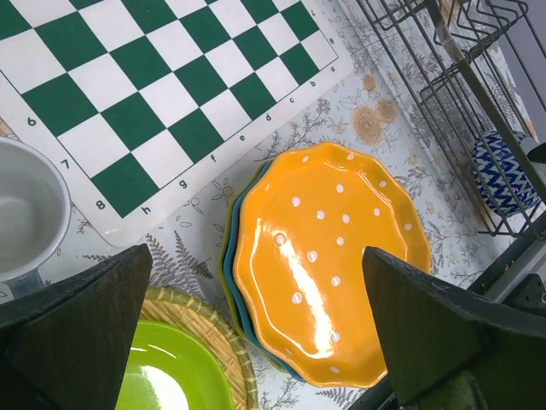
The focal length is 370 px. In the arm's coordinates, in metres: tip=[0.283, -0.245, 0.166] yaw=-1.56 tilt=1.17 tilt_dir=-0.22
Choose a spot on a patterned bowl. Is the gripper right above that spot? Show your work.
Patterned bowl: at (504, 205)
Going straight down, the gripper lands at: (160, 274)
Offset right in the image ≈ 0.408 m
Offset up in the image ≈ 0.097 m
Image right, in the arm's axes = (cos(yaw), sin(yaw)) = (cos(-1.56), sin(-1.56)) = (0.011, -1.000)
Image up, in the arm's axes = (-sin(yaw), cos(yaw)) = (1.000, 0.011)
Move = offset right · image right + offset up · image up = 0.408 · (0.011, -1.000) + 0.097 · (1.000, 0.011) = (0.101, -0.407) m
New position = tip + move = (0.283, -0.245) + (0.101, -0.407) = (0.384, -0.652) m
Length of the move = √(0.101² + (-0.407)²) = 0.419 m
Lined up (within 0.02 m)? 0.419 ≥ 0.02, so no
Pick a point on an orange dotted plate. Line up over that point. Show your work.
Orange dotted plate: at (328, 207)
Going straight down, the gripper lands at: (160, 274)
Offset right in the image ≈ 0.128 m
Offset up in the image ≈ 0.060 m
Image right, in the arm's axes = (cos(yaw), sin(yaw)) = (cos(-1.56), sin(-1.56)) = (0.011, -1.000)
Image up, in the arm's axes = (-sin(yaw), cos(yaw)) = (1.000, 0.011)
Move = offset right · image right + offset up · image up = 0.128 · (0.011, -1.000) + 0.060 · (1.000, 0.011) = (0.061, -0.127) m
New position = tip + move = (0.283, -0.245) + (0.061, -0.127) = (0.344, -0.372) m
Length of the move = √(0.061² + (-0.127)²) = 0.141 m
Lined up before the move (within 0.02 m)? 0.141 ≥ 0.02, so no
